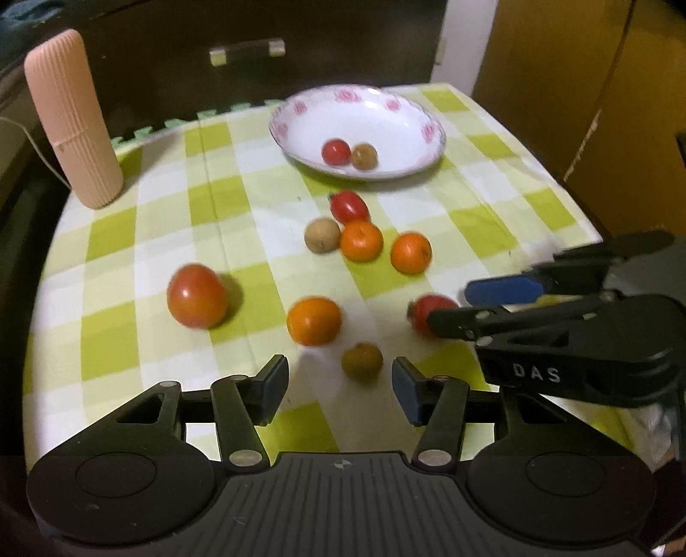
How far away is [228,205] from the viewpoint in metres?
0.270

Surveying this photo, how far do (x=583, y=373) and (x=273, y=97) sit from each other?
0.446m

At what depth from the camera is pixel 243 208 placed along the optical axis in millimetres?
270

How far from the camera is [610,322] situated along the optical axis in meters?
0.082

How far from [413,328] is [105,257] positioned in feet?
0.876

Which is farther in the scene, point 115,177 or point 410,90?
point 410,90

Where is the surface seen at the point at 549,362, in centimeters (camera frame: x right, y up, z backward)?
(6.9, -2.4, -8.8)

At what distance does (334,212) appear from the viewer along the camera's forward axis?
0.849 feet

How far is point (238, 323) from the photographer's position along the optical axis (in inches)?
8.37

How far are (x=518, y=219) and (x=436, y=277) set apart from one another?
13.1 centimetres

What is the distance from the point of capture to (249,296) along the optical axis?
0.738 ft

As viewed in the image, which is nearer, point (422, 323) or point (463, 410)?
point (463, 410)

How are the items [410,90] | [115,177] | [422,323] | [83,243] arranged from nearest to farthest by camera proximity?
[422,323], [83,243], [115,177], [410,90]

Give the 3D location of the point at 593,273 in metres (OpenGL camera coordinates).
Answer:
(0.134, 0.008, -0.132)

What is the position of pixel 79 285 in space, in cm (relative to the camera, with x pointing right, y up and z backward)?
(-22.9, 0.3, -21.0)

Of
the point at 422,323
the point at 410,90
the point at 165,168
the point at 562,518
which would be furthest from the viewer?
the point at 410,90

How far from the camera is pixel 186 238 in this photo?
247mm

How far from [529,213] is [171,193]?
14.57 inches

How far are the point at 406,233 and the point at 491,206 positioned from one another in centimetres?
12.7

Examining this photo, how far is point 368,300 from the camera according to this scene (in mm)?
233

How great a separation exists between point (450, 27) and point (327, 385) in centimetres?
97.7

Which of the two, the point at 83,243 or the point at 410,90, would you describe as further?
the point at 410,90

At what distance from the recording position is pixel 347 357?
190mm
